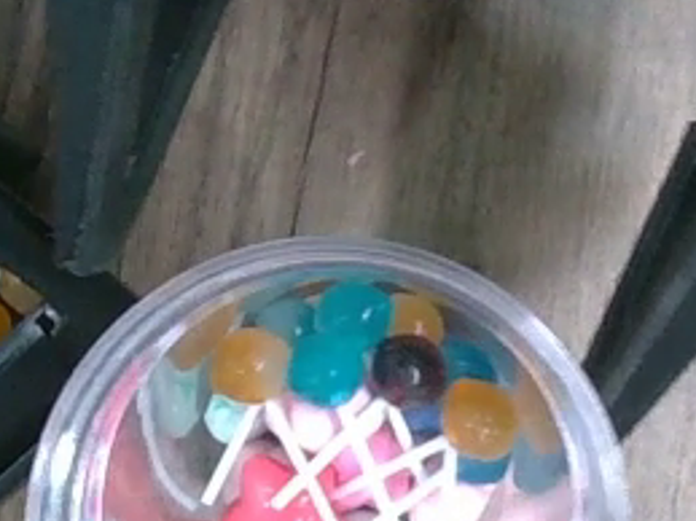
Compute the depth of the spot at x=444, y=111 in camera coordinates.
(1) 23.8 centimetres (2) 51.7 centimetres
1
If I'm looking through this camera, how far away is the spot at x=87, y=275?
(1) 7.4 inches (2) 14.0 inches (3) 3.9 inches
1
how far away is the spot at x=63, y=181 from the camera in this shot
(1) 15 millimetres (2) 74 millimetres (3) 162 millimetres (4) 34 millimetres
3
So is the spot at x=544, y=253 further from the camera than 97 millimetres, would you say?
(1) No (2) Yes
2
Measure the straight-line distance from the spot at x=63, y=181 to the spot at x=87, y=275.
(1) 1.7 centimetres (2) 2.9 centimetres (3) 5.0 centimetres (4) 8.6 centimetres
2
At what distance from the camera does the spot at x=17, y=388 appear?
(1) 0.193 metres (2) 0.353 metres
1
